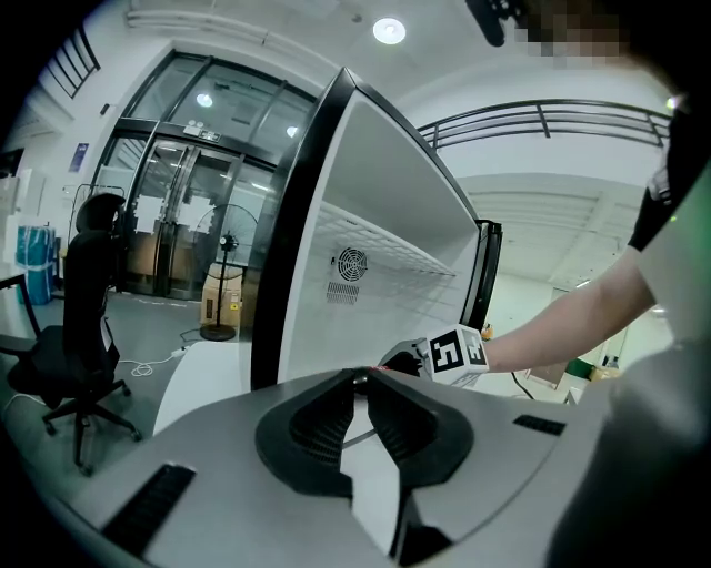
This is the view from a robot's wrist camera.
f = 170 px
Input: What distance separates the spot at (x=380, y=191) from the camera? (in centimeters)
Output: 27 centimeters
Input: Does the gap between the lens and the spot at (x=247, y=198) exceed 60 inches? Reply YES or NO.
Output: YES
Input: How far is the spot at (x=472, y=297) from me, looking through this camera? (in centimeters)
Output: 34 centimeters
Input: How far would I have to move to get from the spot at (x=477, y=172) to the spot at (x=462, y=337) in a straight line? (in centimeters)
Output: 207 centimeters
